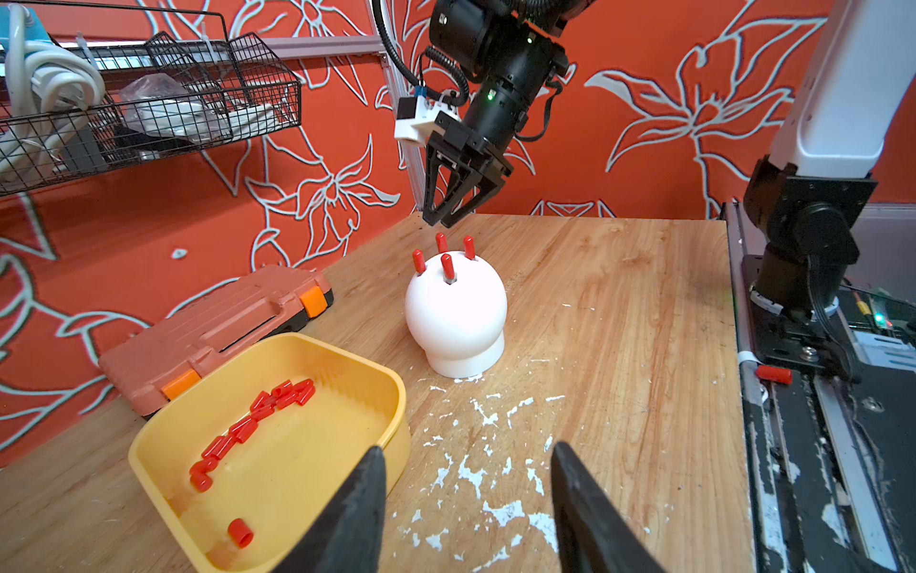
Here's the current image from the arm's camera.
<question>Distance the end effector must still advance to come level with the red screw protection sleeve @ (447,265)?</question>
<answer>0.229m</answer>
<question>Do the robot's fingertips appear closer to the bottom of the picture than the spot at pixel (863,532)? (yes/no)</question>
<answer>No</answer>
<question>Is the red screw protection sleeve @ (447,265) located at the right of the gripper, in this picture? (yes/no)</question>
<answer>No</answer>
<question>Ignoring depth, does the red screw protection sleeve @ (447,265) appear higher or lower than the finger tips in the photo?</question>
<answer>Higher</answer>
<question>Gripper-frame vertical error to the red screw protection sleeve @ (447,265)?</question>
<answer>0.047m down</answer>
